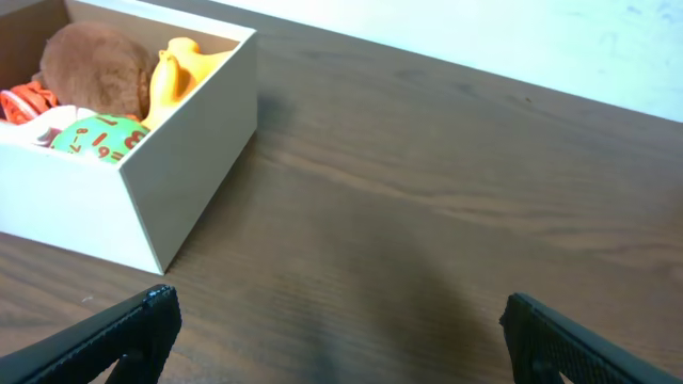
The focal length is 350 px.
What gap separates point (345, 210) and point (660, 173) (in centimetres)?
41.9

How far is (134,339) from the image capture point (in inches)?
3.03

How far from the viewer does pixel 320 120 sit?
0.395 m

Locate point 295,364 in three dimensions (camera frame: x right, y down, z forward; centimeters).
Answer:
(-2.7, 10.7, 21.3)

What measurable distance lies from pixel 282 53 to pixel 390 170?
0.259m

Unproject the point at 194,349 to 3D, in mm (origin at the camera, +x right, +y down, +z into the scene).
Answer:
(-87, 97, 209)

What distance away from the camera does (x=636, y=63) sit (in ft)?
1.623

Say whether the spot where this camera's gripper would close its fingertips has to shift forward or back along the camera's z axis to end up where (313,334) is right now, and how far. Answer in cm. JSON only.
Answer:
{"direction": "forward", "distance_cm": 13.2}

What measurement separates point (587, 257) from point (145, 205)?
1.181ft

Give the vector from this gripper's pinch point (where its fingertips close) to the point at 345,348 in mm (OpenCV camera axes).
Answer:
(5, 68, 129)

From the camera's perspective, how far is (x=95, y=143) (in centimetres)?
20.3

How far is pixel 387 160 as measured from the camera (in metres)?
0.364

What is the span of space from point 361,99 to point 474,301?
27.7 cm

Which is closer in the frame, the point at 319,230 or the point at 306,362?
the point at 306,362

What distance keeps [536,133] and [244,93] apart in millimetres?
370

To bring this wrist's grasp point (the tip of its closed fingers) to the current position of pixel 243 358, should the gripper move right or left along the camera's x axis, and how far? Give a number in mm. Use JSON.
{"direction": "left", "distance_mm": 57}

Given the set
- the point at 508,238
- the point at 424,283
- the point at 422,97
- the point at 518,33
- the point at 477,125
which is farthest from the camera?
the point at 518,33

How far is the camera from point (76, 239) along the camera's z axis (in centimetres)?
22.6

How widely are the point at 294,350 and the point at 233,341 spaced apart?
0.126 ft

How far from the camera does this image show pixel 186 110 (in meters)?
0.215

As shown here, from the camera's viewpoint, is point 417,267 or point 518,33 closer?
point 417,267

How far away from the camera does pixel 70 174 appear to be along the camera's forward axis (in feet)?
0.573

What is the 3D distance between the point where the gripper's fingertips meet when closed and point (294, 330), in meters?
0.146

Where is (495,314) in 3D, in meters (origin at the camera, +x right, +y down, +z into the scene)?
(0.118, 0.093, 0.258)

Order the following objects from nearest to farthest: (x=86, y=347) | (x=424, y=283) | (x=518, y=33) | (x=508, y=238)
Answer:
1. (x=86, y=347)
2. (x=424, y=283)
3. (x=508, y=238)
4. (x=518, y=33)

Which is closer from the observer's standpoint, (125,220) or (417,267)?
(125,220)

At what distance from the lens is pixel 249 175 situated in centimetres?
31.8
